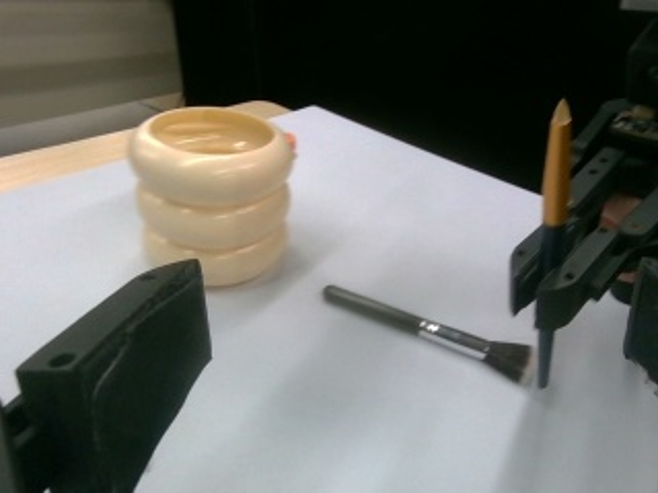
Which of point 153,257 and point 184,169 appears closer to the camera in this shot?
point 184,169

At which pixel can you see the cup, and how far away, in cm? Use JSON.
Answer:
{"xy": [210, 194], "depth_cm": 27.4}

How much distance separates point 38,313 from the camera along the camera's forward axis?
0.288m

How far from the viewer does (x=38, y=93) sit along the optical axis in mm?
1417

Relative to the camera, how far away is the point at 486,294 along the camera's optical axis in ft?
1.139

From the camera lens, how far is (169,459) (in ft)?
0.726

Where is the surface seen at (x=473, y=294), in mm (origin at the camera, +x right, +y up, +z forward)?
(116, -38, 345)

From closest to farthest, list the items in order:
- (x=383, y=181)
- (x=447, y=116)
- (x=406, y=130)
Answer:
1. (x=383, y=181)
2. (x=447, y=116)
3. (x=406, y=130)

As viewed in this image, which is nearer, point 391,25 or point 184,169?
point 184,169

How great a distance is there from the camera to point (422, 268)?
367mm

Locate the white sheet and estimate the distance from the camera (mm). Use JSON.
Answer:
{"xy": [364, 204], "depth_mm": 442}

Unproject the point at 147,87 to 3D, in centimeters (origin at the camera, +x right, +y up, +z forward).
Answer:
(-64.1, 56.7, 164.6)

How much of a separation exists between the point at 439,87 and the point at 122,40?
3.661ft

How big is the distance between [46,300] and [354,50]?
97.9 centimetres

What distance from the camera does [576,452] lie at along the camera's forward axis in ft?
0.792

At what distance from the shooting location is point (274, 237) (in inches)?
12.84

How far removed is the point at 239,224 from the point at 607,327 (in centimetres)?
28.8

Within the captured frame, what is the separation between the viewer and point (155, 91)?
1.671 m

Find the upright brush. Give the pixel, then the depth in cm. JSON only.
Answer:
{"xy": [556, 175], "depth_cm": 12.8}

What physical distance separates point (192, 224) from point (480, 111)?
81.5 cm
